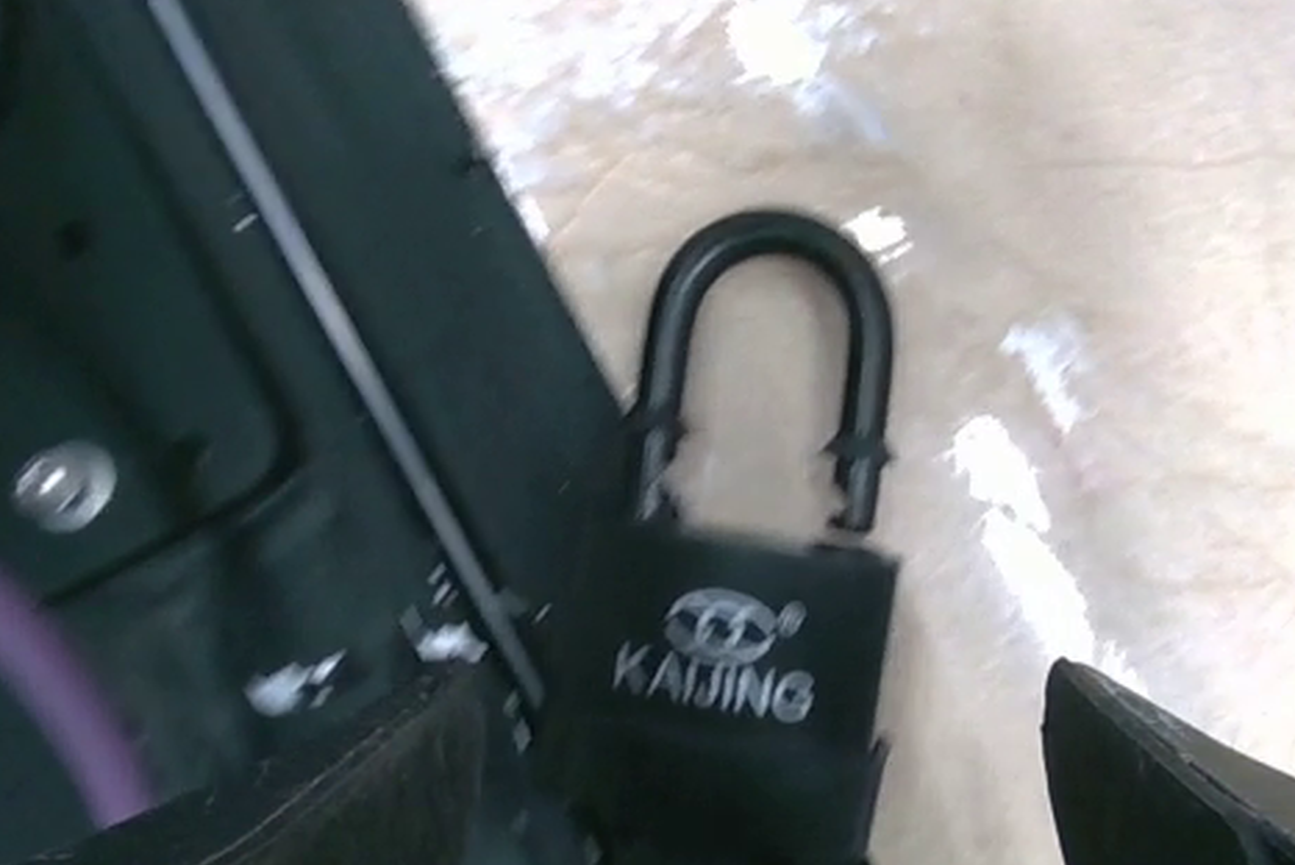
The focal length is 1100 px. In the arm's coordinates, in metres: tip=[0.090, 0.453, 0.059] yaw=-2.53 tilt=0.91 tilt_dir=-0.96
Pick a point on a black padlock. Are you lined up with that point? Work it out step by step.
Black padlock: at (726, 682)
Spot straight below the gripper: (759, 678)
Offset right in the picture ≈ -0.005 m
Offset up in the picture ≈ -0.002 m
Picture right, in the arm's axes = (cos(yaw), sin(yaw)) = (cos(-2.53), sin(-2.53)) = (-0.819, -0.574)
Picture up, in the arm's axes = (-sin(yaw), cos(yaw)) = (0.574, -0.819)
Move = offset right × picture right + offset up × picture up = -0.005 × (-0.819, -0.574) + (-0.002) × (0.574, -0.819) = (0.003, 0.005) m
Goal = tip + move = (0.090, 0.453) + (0.003, 0.005) = (0.093, 0.458) m
Length of the move = √(0.003² + 0.005²) = 0.006 m
Lined up (within 0.02 m)? 0.006 < 0.02, so yes
